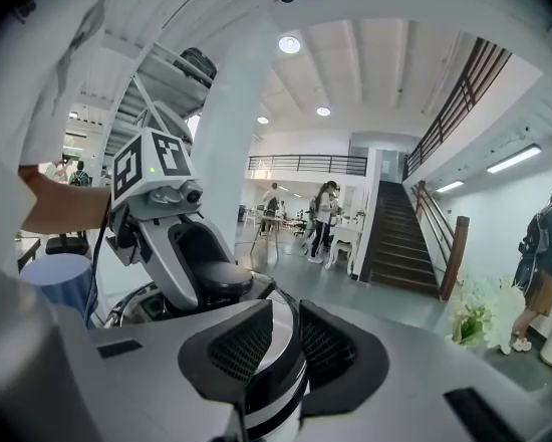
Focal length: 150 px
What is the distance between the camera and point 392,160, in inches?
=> 195.0 in
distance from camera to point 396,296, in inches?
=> 62.9 in
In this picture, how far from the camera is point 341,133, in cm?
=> 566.1 cm
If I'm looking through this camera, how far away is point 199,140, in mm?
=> 728 mm
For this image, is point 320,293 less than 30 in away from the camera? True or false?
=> false
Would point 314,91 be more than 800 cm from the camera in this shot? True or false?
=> false
